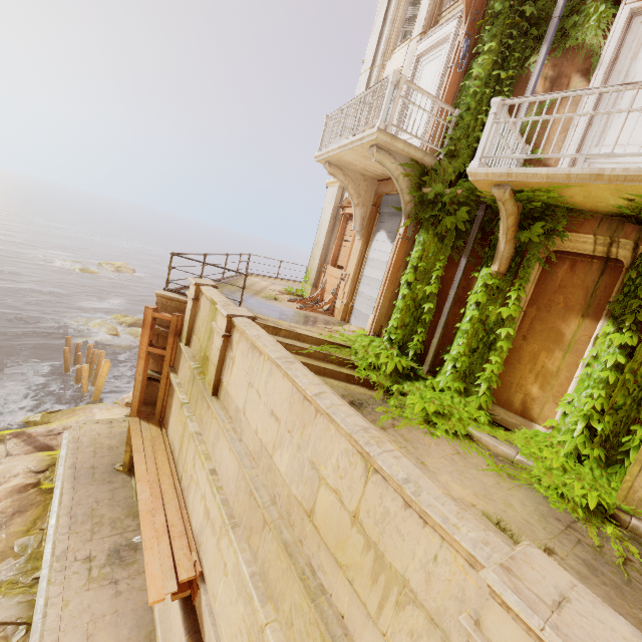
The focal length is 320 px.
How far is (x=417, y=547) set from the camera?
2221mm

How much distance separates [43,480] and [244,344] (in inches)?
382

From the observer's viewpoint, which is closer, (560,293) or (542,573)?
(542,573)

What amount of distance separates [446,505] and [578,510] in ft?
12.0

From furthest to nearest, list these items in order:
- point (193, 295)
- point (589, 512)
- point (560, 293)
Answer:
point (193, 295) > point (560, 293) > point (589, 512)

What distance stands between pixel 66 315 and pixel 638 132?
3554 centimetres

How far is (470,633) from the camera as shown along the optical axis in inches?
68.4

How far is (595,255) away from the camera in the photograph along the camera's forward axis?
5.78 m

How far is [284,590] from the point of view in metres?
3.29

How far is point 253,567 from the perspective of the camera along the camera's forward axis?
150 inches

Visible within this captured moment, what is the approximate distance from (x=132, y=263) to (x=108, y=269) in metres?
15.6

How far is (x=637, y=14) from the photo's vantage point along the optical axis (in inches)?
213

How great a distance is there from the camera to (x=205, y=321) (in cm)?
683

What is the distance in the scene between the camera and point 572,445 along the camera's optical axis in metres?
5.42

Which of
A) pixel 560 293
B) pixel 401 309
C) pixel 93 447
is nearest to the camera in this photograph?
pixel 560 293

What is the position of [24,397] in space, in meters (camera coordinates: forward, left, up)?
(16.36, 15.11, -3.91)

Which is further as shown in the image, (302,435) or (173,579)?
(173,579)

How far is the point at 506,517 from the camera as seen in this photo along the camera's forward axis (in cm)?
407

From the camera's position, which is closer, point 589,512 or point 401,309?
point 589,512

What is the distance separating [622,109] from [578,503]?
534 cm

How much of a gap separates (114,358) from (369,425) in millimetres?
24513

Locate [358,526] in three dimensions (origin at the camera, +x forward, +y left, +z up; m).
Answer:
(2.69, -0.31, -1.72)

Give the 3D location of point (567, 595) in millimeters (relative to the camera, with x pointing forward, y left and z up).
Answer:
(1693, -1299, -1447)
